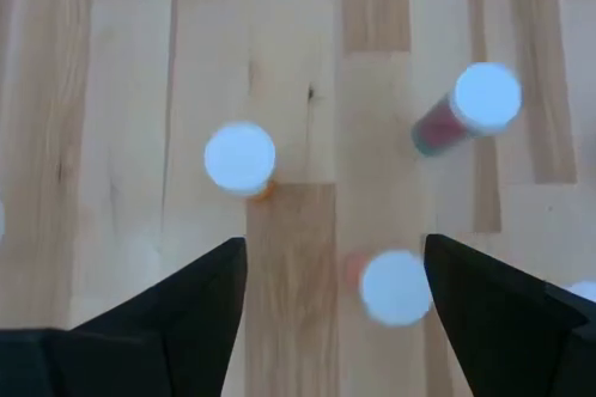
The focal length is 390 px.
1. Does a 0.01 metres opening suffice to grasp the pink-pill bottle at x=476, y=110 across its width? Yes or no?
No
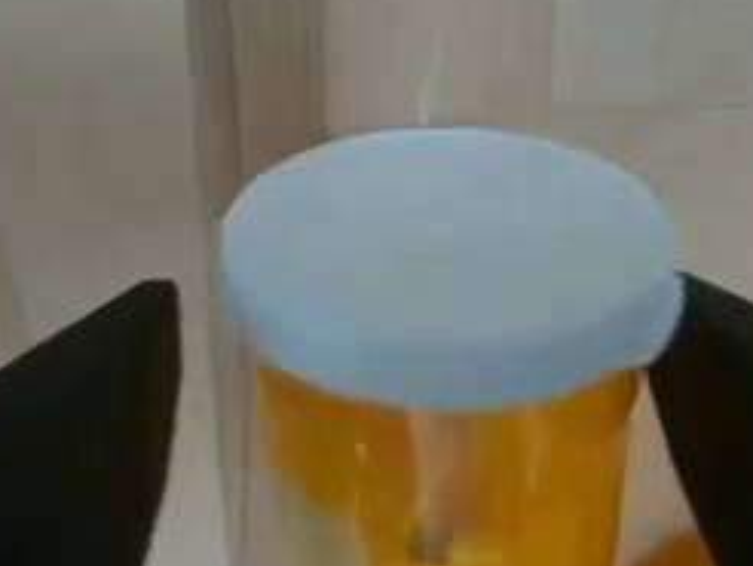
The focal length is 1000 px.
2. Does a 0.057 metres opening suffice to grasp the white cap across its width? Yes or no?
Yes
